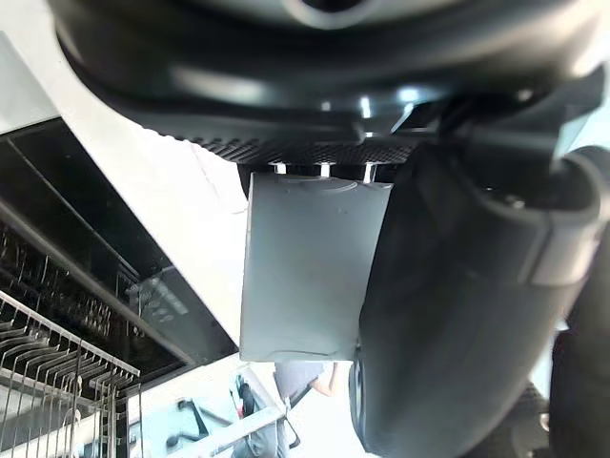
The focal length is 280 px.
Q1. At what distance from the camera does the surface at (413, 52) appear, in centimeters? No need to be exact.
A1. Looks like 4 centimeters.

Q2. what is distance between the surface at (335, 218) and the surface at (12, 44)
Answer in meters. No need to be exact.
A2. That's roughly 0.26 meters.

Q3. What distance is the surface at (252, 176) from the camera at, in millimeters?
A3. It's 90 millimeters away.

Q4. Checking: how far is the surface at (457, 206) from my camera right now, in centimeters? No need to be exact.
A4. The depth is 5 centimeters.

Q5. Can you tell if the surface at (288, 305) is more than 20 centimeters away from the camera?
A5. No.

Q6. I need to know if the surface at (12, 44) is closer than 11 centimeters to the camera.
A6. No.

